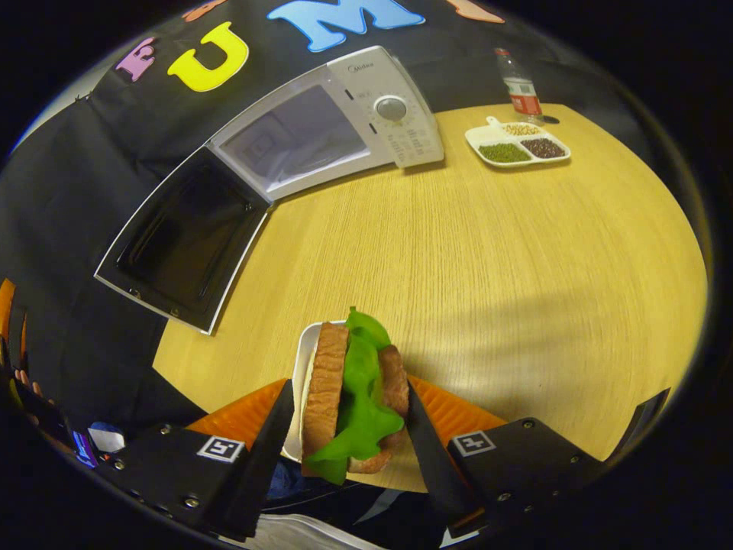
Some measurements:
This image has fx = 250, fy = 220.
- estimated depth of the spot at (281, 231): 0.442 m
- the spot at (367, 151) ↔ the spot at (281, 231) distance: 0.232 m
- nearer of the microwave at (324, 130) and the spot at (424, 313): The spot at (424, 313)
- nearer to lens (the spot at (295, 104) / the spot at (253, 414)): The spot at (253, 414)
- the spot at (367, 151) camera depth: 0.367 m
- real distance the spot at (295, 104) to the microwave at (324, 130): 0.081 m
